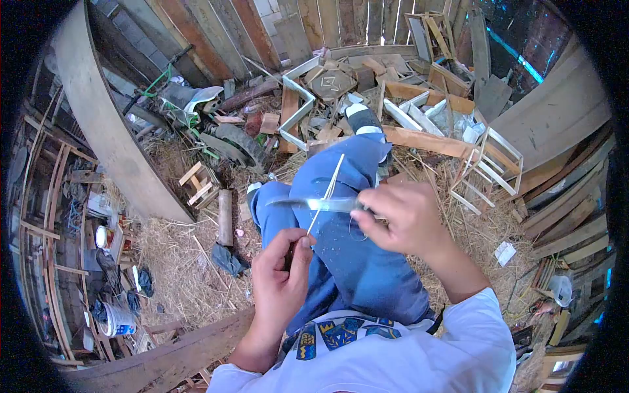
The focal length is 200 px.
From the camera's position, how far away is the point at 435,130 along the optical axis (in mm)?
846

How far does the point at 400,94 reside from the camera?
100.5 centimetres

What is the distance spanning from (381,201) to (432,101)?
1.152 m

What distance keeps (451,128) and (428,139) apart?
294mm

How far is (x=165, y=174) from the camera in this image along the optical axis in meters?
1.037

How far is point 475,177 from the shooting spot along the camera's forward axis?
81.3cm

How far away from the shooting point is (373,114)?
0.725m

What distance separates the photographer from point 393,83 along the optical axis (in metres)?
0.975

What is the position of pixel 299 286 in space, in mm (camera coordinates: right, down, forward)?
(-19, 102, 220)

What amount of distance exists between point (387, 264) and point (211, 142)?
3.578 feet

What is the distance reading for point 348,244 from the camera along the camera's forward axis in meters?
0.313

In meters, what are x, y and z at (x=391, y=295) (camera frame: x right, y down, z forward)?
(0.141, 0.177, 0.322)

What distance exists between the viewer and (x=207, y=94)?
605mm

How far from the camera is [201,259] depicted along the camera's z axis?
3.359ft

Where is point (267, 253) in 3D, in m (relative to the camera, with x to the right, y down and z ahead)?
(-0.055, 0.062, 0.220)

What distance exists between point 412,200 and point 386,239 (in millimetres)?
60

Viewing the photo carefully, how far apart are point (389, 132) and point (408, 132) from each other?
0.304 ft
